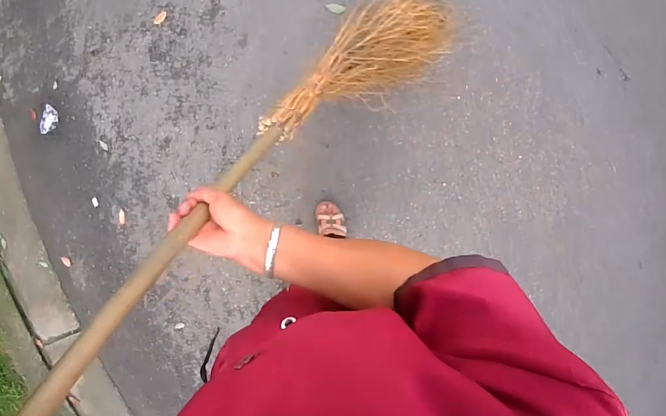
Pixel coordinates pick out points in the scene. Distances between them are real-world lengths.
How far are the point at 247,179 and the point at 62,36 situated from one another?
93.6 centimetres

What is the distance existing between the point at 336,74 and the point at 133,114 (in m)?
0.782

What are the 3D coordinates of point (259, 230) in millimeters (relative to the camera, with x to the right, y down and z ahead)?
(-82, 25, 446)

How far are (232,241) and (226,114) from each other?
930mm

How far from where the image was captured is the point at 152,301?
1.307 meters

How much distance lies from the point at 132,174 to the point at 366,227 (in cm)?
82.6

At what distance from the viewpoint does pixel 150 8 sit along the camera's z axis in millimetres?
1225

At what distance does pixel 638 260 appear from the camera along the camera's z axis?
1376 mm

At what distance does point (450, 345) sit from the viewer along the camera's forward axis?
249 millimetres

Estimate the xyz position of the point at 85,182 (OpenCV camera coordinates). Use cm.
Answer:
(-88.7, -8.6, 125.5)

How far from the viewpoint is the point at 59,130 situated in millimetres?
1217

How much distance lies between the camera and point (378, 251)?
387mm

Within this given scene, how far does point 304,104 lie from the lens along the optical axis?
0.753m

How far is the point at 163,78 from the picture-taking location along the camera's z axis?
1.251 metres

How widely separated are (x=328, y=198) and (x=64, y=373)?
43.80 inches

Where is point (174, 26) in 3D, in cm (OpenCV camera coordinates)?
(-55.5, -64.3, 124.3)

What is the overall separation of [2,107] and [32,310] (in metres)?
0.833

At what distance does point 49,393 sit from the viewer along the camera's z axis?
251 mm
